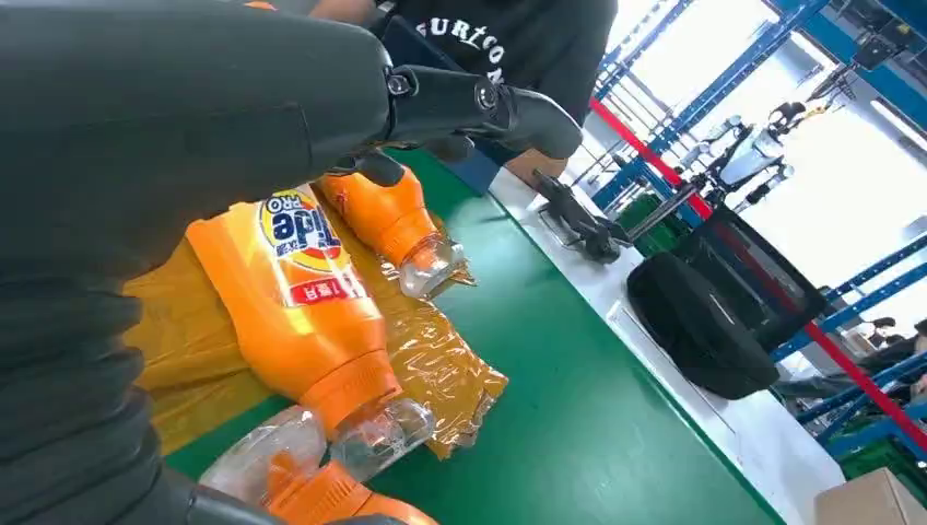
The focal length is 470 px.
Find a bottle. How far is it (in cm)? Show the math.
Position in the image: (311, 327)
Opposite edges: (251, 366), (373, 302)
Size in the image = sqrt((373 - 251)^2 + (366 - 302)^2) = 138 px
True size ≈ 7.1 cm
Distance = focal length * true size / size in the image = 470 * 7.1 / 138 = 24.2 cm
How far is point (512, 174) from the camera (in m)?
0.875
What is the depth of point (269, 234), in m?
0.251
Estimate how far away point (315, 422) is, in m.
0.227
